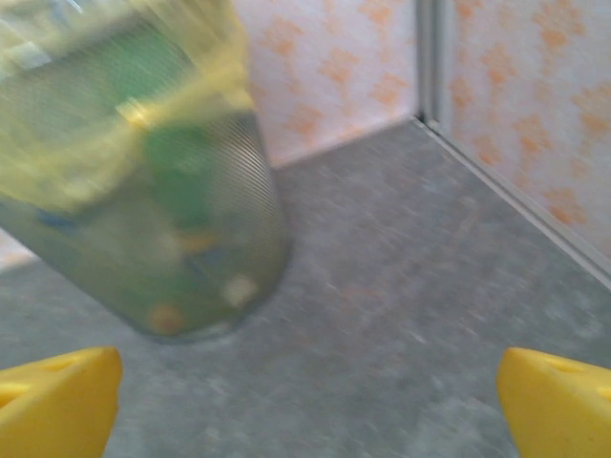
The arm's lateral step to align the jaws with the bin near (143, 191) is 10 cm left.
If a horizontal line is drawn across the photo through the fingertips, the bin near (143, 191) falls above it.
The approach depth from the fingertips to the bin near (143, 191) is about 15 cm.
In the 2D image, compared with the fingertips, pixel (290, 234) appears higher.
